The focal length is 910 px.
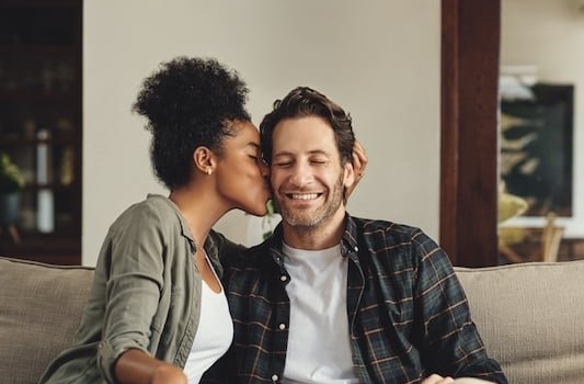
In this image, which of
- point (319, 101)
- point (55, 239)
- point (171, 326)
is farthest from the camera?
point (55, 239)

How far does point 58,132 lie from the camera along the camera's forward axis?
5.47m

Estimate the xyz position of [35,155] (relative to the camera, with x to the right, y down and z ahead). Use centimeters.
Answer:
(-154, -22, 551)

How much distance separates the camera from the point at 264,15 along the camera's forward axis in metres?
2.91

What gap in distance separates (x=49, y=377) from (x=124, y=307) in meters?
0.28

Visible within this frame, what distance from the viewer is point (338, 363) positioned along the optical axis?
193 centimetres

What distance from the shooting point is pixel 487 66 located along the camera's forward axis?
295 cm

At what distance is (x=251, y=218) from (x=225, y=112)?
825mm

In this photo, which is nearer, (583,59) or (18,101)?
(583,59)

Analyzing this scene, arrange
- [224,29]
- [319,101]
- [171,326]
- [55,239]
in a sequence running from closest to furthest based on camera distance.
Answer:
[171,326]
[319,101]
[224,29]
[55,239]

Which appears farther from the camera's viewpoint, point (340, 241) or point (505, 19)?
point (505, 19)

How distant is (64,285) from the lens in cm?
218

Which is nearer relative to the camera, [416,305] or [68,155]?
[416,305]

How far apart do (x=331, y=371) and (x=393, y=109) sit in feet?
3.82

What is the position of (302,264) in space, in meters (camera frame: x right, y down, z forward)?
(0.02, 0.16, 2.04)

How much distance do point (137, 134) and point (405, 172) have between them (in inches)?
33.8

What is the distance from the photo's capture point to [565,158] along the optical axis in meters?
3.03

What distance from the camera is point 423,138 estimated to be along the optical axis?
2867 mm

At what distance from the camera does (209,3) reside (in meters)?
2.92

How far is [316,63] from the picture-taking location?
2.89m

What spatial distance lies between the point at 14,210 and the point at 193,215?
11.3ft

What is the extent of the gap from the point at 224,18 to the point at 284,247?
110 cm

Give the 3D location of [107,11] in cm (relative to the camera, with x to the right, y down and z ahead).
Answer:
(-59, -57, 293)
